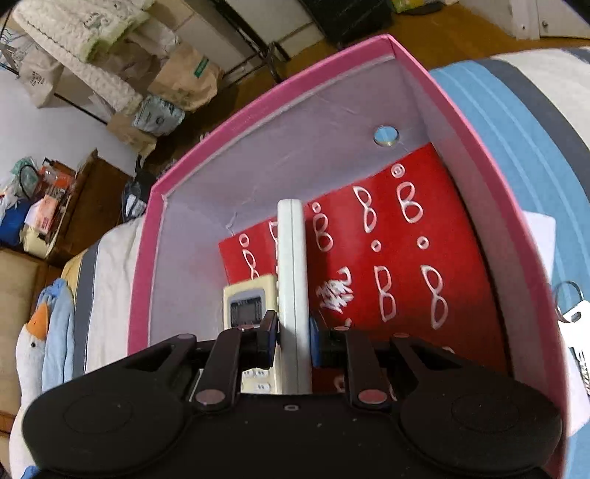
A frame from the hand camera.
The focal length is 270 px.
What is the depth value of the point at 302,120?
about 6.2 inches
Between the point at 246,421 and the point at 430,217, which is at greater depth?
the point at 430,217
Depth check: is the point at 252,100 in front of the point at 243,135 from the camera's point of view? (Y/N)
N
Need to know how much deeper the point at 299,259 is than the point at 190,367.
about 2.6 inches
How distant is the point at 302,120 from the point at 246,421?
about 6.4 inches
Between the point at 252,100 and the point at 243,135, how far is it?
about 51.3 inches
